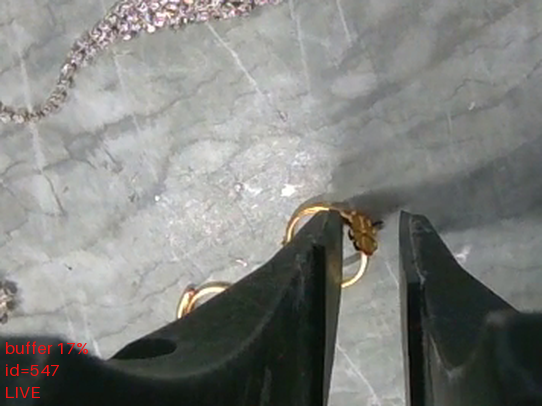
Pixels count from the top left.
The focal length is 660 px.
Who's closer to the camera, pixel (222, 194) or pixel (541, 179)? pixel (541, 179)
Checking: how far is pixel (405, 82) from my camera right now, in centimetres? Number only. 13.5
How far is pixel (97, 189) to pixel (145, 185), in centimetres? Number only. 1.2
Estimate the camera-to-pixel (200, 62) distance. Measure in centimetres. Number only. 14.4
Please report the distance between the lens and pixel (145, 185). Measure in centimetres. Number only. 16.4
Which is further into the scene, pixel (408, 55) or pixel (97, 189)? pixel (97, 189)
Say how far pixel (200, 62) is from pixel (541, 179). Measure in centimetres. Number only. 7.9
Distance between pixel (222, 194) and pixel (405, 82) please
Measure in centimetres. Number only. 5.2
